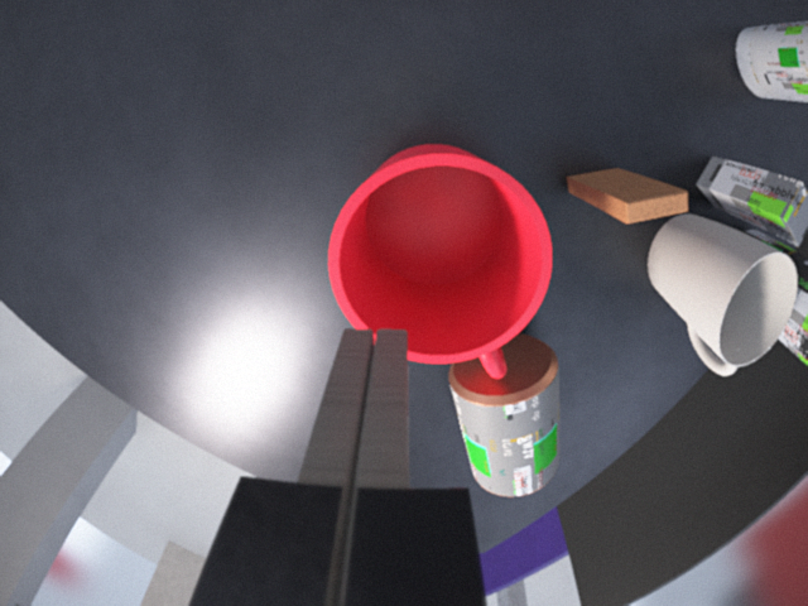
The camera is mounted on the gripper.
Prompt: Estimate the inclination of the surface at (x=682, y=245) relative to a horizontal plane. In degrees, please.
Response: 87 degrees.

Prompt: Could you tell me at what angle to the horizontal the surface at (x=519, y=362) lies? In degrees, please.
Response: 90 degrees.

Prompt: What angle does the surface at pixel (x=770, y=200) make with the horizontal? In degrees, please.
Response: 90 degrees.

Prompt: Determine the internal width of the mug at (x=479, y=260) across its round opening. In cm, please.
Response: 8.7 centimetres.

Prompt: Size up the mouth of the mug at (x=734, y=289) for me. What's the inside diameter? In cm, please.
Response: 7.5 centimetres.

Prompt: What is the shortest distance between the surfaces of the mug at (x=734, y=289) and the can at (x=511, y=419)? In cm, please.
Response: 9.3 centimetres.

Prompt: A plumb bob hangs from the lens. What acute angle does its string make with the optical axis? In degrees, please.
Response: 27 degrees.

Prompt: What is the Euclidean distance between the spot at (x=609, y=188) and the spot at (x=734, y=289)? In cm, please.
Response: 9.1 centimetres.

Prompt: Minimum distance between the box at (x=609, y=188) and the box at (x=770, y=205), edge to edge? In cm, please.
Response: 7.1 centimetres.

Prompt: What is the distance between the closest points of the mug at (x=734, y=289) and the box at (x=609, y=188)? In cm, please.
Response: 4.8 centimetres.

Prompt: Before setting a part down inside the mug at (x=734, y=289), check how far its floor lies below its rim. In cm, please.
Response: 9.0 centimetres.

